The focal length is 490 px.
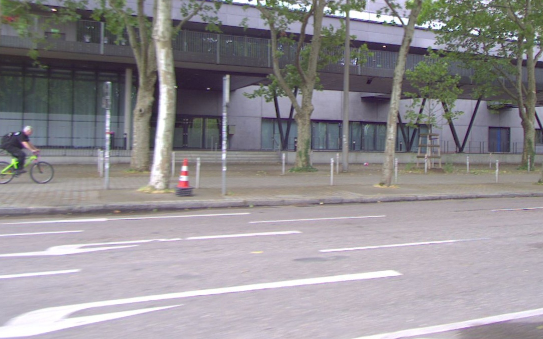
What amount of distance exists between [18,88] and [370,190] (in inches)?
878

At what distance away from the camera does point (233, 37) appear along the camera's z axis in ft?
90.9

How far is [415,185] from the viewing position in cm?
1597

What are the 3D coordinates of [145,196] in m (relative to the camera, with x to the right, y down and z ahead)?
(-3.08, 0.62, 12.49)

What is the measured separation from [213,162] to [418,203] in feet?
49.0

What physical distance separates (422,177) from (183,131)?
24.0 meters

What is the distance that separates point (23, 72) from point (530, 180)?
85.9 feet

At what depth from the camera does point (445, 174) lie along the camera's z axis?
21.2 m

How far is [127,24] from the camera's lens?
834 inches

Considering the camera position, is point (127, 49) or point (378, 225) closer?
point (378, 225)

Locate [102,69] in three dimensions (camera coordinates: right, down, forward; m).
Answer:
(-9.94, -5.68, 29.53)

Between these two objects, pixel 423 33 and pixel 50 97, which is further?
pixel 423 33

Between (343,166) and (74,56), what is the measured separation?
15699 mm

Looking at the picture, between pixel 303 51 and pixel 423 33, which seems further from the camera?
pixel 423 33

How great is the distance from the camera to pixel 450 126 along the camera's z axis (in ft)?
128

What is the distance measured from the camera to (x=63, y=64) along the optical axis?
94.3 feet

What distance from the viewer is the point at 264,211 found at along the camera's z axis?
10.7 metres

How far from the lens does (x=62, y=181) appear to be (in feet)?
50.5

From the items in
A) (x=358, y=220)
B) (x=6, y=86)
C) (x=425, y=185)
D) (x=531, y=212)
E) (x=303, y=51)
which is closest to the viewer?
(x=358, y=220)

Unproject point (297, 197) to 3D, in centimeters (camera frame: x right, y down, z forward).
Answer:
(71, 71, 1331)

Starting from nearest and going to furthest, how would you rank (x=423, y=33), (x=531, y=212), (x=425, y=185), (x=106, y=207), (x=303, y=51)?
(x=531, y=212) < (x=106, y=207) < (x=425, y=185) < (x=303, y=51) < (x=423, y=33)

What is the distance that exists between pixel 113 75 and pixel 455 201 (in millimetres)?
23033

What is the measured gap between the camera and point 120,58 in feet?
91.8
